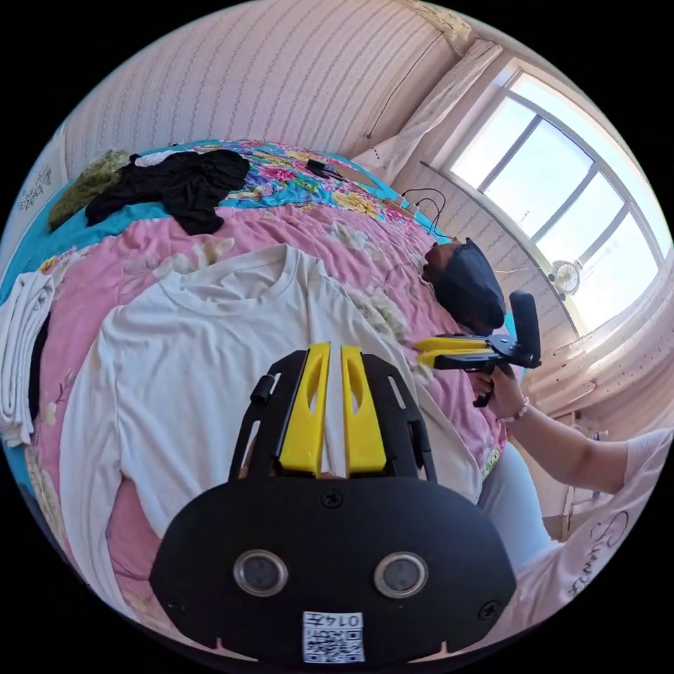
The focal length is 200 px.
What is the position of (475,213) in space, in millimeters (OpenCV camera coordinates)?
(1206, -1150, 1256)

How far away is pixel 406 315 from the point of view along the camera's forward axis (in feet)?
1.533

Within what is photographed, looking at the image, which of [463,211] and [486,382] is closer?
[486,382]

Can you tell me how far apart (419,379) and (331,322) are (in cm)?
21.3

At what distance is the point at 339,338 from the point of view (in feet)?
1.192

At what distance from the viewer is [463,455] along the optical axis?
33.2cm

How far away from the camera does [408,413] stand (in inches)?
3.05

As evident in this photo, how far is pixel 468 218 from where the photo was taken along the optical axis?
1.327 meters

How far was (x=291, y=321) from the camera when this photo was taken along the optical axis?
34.0cm

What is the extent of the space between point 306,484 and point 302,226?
22.00 inches

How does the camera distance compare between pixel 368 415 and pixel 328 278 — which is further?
pixel 328 278

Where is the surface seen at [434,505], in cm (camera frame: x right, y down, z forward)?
(2.8, 4.7, 4.2)

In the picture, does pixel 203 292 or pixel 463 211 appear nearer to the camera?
pixel 203 292

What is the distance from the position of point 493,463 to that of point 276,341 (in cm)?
64.6

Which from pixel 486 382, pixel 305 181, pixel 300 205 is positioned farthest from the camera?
pixel 305 181

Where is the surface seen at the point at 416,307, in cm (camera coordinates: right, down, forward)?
(21.0, -9.7, 50.3)

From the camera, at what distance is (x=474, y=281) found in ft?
1.709

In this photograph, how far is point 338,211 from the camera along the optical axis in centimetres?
62.4

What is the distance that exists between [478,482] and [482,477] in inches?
2.28

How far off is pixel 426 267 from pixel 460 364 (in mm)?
516

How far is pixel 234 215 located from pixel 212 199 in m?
0.113

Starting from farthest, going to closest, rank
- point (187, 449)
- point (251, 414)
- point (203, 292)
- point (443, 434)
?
point (443, 434), point (203, 292), point (187, 449), point (251, 414)

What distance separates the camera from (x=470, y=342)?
23.0 centimetres
